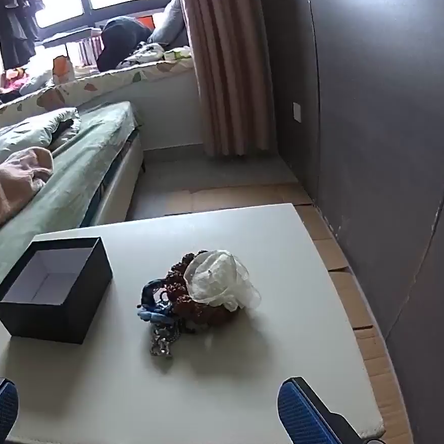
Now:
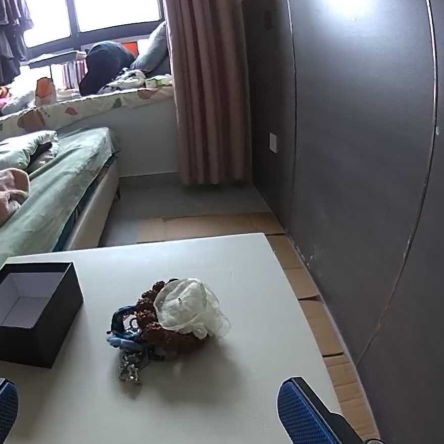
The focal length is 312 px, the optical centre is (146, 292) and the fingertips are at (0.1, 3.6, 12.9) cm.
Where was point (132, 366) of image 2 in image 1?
[163, 340]
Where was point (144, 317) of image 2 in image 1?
[174, 291]
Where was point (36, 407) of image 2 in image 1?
[66, 383]
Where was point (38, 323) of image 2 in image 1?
[67, 299]
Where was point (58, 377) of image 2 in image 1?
[89, 352]
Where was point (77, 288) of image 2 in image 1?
[106, 262]
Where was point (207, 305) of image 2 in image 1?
[237, 277]
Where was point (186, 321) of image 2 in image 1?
[216, 293]
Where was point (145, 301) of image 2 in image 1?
[174, 274]
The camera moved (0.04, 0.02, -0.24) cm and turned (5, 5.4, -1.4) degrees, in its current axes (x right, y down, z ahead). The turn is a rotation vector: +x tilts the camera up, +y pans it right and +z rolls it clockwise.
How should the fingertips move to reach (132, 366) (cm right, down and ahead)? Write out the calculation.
Match in image 1: (163, 340)
Lens distortion: small
Without the rotation = (163, 340) rotated by (-5, -5.4, 1.4) degrees = (132, 368)
Disparity in y = 368 - 366 = 2 px, too small to triangulate
Depth ≈ 29.1 cm
Right of the camera = (x - centre x) * depth / focal length = (132 - 146) * 29.1 / 312 = -1.3 cm
Down from the camera = (y - centre y) * depth / focal length = (366 - 292) * 29.1 / 312 = 6.9 cm
Offset = (right, down, depth) - fingertips = (-1.3, 6.9, 29.1) - (0.1, 3.6, 12.9) = (-1.4, 3.3, 16.2) cm
Is that point where the fingertips would close? no
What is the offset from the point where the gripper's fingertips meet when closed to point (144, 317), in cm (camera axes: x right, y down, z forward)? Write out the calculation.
Match in image 1: (174, 291)
Lens distortion: small
Without the rotation = (174, 291) rotated by (-5, -5.4, 1.4) degrees = (144, 319)
Disparity in y = 319 - 317 = 2 px, too small to triangulate
Depth ≈ 30.1 cm
Right of the camera = (x - centre x) * depth / focal length = (144 - 146) * 30.1 / 312 = -0.2 cm
Down from the camera = (y - centre y) * depth / focal length = (317 - 292) * 30.1 / 312 = 2.4 cm
Offset = (right, down, depth) - fingertips = (-0.2, 2.4, 30.1) - (0.1, 3.6, 12.9) = (-0.3, -1.2, 17.2) cm
Is that point where the fingertips would close? no
